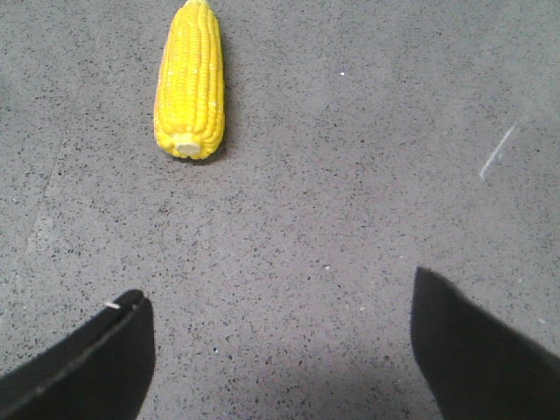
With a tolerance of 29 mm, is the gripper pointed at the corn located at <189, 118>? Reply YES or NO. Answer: NO.
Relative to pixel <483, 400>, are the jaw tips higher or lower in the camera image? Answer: Higher.
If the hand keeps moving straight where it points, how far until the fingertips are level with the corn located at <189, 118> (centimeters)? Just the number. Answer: 20.4
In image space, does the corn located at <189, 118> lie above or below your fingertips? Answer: Above.
